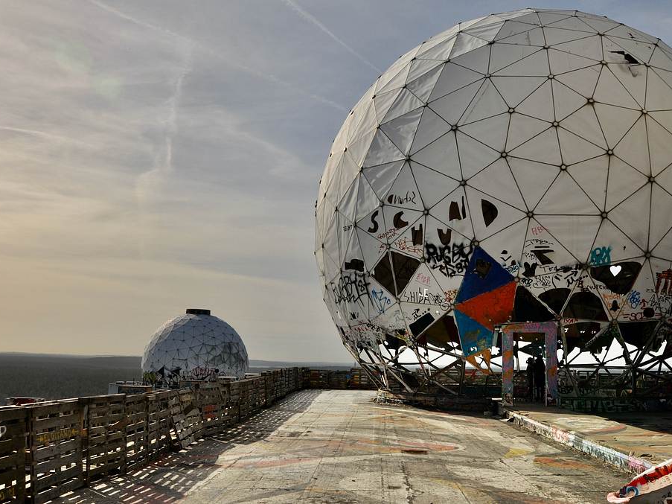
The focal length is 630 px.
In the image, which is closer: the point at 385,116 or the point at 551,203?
the point at 551,203

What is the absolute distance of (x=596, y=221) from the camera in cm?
1876

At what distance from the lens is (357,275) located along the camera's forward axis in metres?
22.2

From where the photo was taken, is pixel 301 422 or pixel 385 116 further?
pixel 385 116

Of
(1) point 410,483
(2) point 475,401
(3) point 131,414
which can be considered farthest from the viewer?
(2) point 475,401

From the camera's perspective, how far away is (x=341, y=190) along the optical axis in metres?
23.1

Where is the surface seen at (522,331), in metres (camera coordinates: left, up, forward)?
(-5.65, -2.42, 19.12)

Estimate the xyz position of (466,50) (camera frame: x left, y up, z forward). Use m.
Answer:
(-4.58, 7.07, 22.16)

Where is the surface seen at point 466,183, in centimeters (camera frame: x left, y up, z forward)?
(-407, 212, 1955)

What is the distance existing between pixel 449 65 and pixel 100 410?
1682 centimetres

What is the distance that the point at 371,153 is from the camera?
22.1 m

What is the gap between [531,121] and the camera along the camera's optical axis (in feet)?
64.5

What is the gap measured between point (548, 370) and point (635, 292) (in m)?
3.50

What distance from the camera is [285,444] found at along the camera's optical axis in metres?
13.3

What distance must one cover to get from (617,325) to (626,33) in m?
10.9

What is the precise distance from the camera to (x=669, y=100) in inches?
804

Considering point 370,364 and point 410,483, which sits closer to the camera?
point 410,483

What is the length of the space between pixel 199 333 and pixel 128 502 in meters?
33.9

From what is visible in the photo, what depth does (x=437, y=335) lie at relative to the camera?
22.3m

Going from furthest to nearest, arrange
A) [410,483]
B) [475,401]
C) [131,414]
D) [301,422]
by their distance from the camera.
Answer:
[475,401]
[301,422]
[131,414]
[410,483]

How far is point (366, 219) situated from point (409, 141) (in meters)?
3.01

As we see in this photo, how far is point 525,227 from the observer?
1893 centimetres

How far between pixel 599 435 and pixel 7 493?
1054 cm
